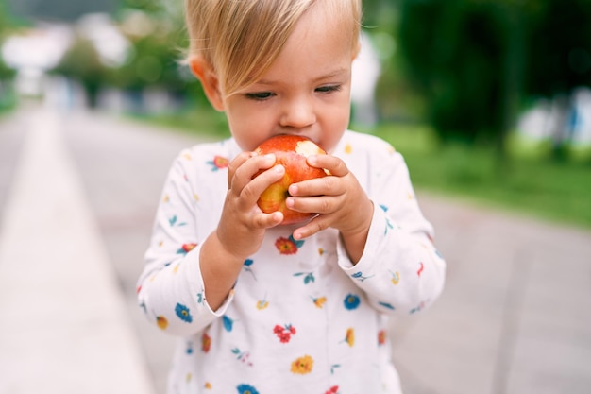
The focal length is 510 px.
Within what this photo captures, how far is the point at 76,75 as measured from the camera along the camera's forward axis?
60.8 meters

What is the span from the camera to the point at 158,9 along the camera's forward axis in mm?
22297

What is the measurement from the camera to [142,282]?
107 centimetres

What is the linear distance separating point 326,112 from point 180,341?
23.6 inches

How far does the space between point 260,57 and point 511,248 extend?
365 centimetres

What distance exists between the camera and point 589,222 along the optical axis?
197 inches

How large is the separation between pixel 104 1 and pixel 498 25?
63451 millimetres

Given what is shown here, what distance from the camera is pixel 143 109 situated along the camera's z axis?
5556cm

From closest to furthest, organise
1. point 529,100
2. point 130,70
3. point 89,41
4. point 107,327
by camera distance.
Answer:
point 107,327, point 529,100, point 130,70, point 89,41

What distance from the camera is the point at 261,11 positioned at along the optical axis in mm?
853

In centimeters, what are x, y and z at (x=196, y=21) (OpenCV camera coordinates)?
(-19, -34, 100)

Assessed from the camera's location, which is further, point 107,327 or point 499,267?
point 499,267

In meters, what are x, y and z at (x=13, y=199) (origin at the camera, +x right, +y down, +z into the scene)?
(-3.33, 0.03, 6.05)

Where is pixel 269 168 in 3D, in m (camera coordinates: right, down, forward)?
(-0.04, -0.05, 0.85)

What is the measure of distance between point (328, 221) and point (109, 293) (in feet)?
8.18

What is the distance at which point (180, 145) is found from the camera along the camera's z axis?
14.2m

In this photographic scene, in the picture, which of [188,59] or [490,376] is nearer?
[188,59]

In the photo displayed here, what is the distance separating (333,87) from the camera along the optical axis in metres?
0.93

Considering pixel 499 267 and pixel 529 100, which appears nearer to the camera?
pixel 499 267

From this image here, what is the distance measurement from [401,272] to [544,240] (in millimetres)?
3746

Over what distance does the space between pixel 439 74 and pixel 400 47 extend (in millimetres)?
1271

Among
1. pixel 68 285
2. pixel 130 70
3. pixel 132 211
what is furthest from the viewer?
pixel 130 70

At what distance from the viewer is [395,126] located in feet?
129
